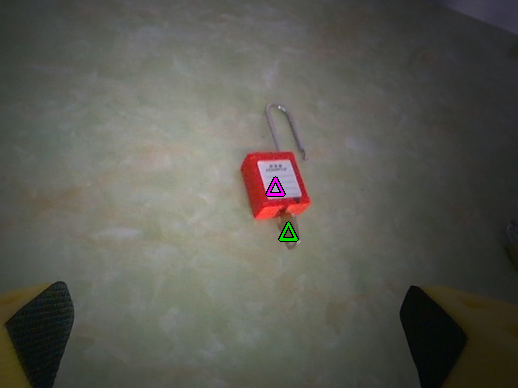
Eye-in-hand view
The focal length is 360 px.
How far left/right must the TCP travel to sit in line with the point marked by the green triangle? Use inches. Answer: 1.4 inches right
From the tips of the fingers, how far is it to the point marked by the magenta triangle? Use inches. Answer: 6.4 inches
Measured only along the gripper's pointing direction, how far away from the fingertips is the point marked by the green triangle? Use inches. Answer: 5.2 inches
